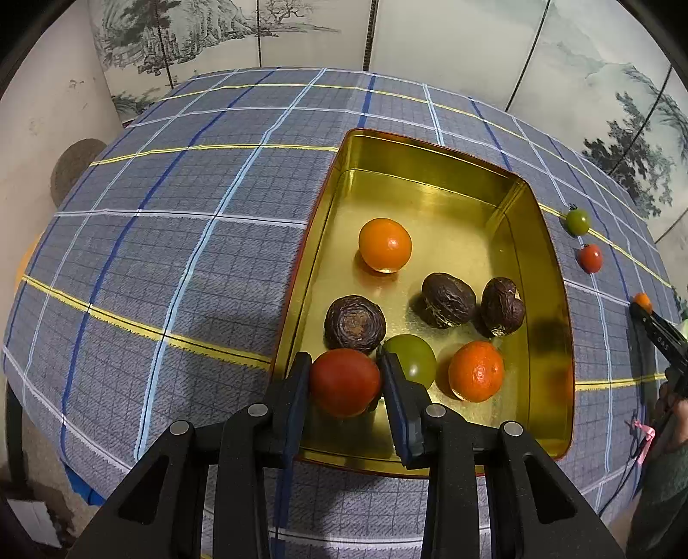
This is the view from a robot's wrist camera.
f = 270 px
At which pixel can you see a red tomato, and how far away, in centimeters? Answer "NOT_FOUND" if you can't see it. (345, 382), 9.7 centimetres
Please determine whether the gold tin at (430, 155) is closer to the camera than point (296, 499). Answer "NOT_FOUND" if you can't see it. nope
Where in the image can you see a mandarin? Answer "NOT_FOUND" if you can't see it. (476, 371)
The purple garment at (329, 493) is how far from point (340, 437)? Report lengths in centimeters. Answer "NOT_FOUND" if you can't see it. NOT_FOUND
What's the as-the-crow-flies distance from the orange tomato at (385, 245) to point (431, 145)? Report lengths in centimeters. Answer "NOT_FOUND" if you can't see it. 11.2 centimetres
